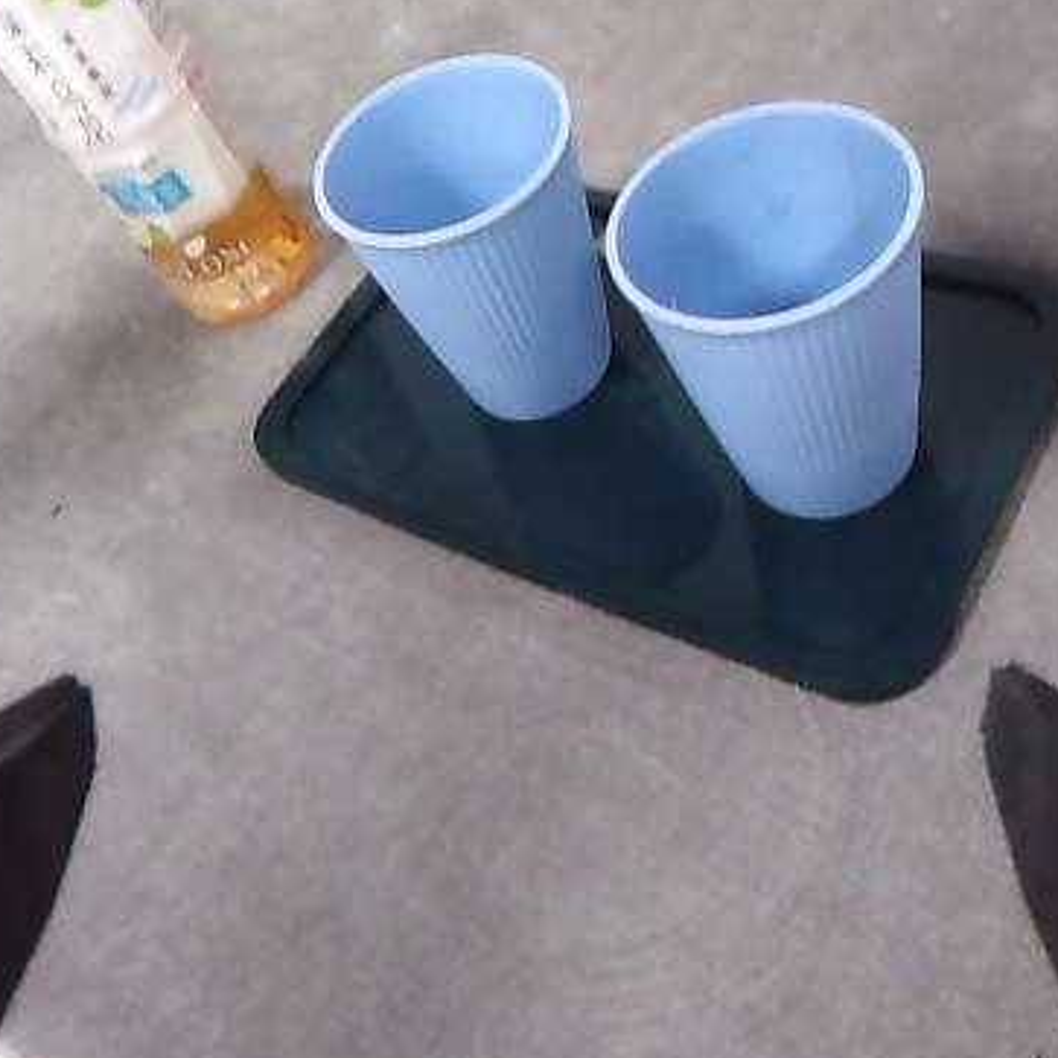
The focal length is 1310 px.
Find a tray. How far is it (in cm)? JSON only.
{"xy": [610, 502], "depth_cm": 43.4}
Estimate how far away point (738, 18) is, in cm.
57.0
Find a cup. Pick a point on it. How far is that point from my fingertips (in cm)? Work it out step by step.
Where the fingertips would meet: pixel (549, 714), depth ≈ 12.3 cm
Cup: pixel (765, 255), depth ≈ 39.9 cm
Forward = object depth - fingertip depth = 39.9 - 12.3 = 27.6 cm
Right of the fingertips ≈ 6.8 cm
Down from the fingertips ≈ -7.3 cm
Distance = √(forward² + right² + down²) = √(27.6² + 6.8² + (-7.3)²) = 29.3 cm
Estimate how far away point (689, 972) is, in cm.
34.1
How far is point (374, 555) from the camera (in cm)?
45.5
